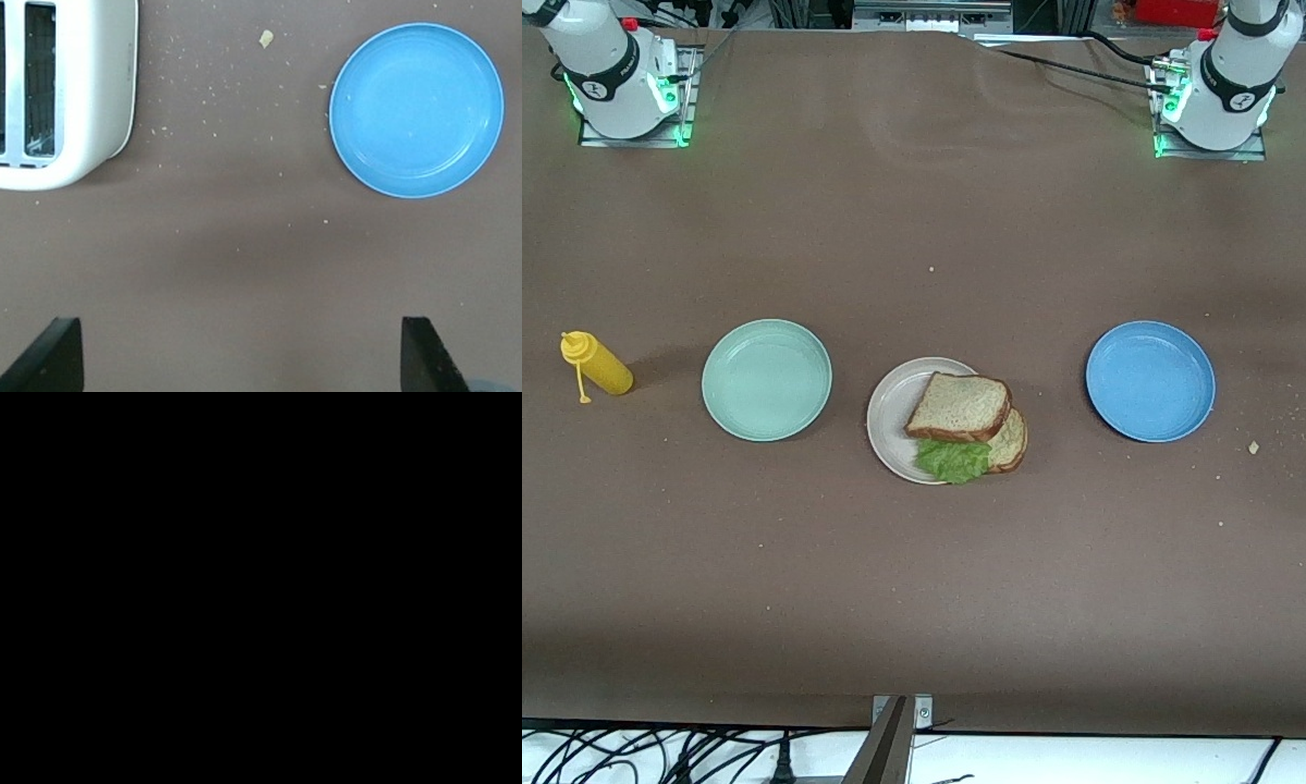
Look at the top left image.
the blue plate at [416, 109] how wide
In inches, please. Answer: 7.9 in
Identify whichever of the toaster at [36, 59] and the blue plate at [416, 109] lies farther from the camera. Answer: the blue plate
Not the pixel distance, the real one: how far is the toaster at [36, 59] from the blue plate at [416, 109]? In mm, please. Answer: 400 mm
